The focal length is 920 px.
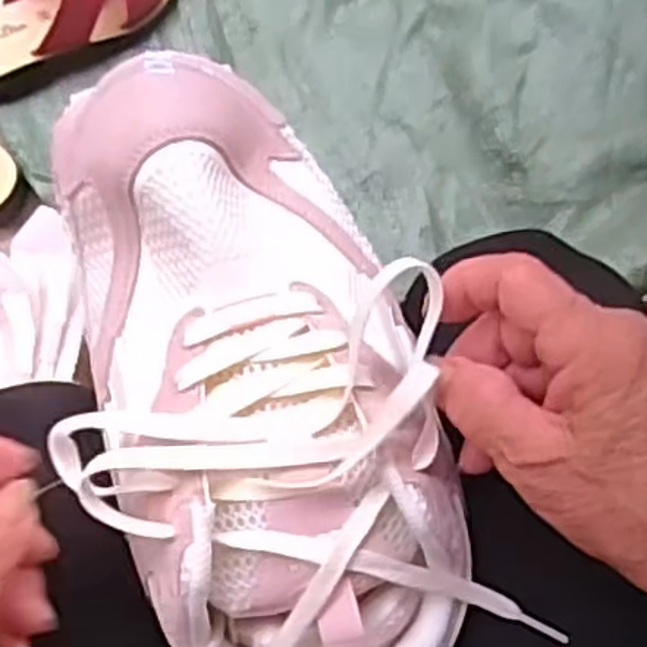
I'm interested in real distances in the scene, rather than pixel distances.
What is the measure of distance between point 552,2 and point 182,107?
1.929 ft

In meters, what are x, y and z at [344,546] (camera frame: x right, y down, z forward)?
(0.007, 0.076, 0.302)

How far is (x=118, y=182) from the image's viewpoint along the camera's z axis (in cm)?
32.9

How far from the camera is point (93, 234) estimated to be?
0.346m

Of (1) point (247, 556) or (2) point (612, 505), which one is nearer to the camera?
(2) point (612, 505)

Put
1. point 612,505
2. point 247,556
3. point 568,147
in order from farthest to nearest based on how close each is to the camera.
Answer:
point 568,147 > point 247,556 > point 612,505

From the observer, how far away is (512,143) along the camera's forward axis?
77.5cm

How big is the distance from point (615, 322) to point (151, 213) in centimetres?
16.0

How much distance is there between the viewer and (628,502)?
261 mm

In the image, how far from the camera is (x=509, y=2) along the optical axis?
32.40 inches

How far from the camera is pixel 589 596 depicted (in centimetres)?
32.3

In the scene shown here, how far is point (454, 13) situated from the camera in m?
0.829

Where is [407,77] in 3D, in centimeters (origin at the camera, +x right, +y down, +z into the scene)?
(7.5, -20.9, 83.1)

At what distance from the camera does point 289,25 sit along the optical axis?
84.0cm

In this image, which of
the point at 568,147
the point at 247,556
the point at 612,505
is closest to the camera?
the point at 612,505

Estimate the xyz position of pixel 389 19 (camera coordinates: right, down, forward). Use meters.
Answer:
(0.060, -0.258, 0.839)

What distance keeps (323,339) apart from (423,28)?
581 mm

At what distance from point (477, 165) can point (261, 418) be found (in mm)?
531

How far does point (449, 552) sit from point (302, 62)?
23.90 inches

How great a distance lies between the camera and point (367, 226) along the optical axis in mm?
797

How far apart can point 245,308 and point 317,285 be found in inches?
1.06

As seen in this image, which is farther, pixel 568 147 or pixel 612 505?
pixel 568 147
